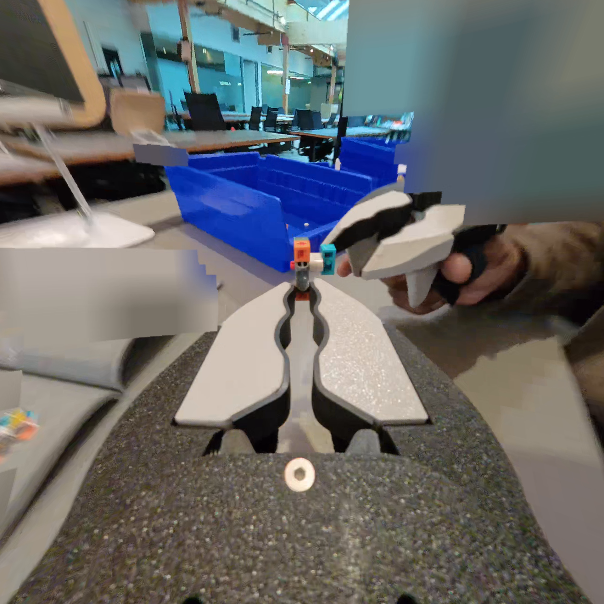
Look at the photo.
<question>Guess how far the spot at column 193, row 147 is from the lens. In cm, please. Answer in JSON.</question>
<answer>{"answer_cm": 178.0}</answer>
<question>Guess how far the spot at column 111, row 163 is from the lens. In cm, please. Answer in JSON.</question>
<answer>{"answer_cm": 158.4}</answer>
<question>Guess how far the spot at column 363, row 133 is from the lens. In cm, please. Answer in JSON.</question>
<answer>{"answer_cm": 486.4}</answer>
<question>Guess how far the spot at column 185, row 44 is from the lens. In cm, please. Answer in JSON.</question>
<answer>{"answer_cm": 454.6}</answer>
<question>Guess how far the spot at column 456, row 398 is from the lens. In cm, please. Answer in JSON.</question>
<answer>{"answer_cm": 6.9}</answer>
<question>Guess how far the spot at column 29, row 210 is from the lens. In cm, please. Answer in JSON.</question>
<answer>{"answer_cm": 123.1}</answer>
